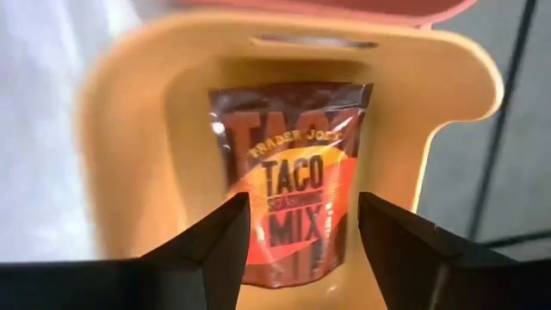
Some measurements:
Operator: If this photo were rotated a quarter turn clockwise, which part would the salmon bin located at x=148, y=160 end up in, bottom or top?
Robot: top
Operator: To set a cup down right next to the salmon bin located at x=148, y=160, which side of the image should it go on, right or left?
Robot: left
